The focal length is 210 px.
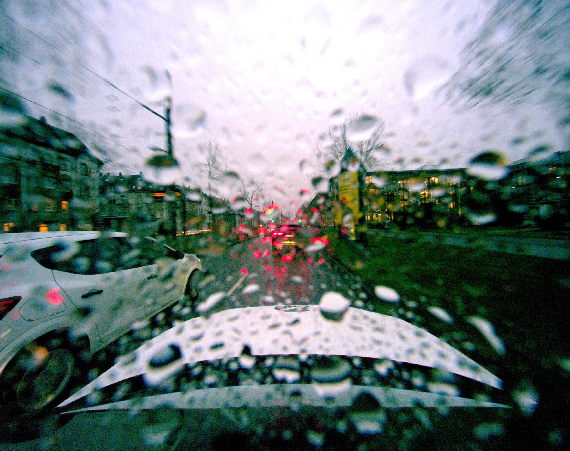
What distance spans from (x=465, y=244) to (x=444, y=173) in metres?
59.0

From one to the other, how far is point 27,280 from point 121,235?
3.67 ft

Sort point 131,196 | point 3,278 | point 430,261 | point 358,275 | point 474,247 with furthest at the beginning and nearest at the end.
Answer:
point 131,196, point 474,247, point 430,261, point 358,275, point 3,278

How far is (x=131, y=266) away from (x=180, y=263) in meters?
0.98

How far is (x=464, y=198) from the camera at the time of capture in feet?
71.7

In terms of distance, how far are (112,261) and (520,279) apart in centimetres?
714

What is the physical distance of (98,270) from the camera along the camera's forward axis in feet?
7.63

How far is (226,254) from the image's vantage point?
1098 cm

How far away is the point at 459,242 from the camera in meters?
10.8

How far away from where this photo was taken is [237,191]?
29.4 metres

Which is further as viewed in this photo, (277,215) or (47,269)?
(277,215)

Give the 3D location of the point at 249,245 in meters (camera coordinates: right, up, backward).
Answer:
(-2.95, -1.58, -15.92)

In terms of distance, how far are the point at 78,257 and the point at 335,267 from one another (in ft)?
21.2

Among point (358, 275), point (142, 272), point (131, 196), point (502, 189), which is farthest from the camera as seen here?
point (131, 196)

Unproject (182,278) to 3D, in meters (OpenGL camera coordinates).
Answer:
(-1.91, -0.97, -3.83)

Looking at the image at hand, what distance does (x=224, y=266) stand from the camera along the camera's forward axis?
7900mm

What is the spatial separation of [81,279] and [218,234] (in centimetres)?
1371

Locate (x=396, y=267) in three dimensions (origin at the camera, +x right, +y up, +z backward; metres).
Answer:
(3.09, -1.22, -6.11)

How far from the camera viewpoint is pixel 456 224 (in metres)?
21.5

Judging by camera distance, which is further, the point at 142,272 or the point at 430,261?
the point at 430,261

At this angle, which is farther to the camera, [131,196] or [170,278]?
[131,196]

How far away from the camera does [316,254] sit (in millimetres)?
10345

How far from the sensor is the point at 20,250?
1.76 m
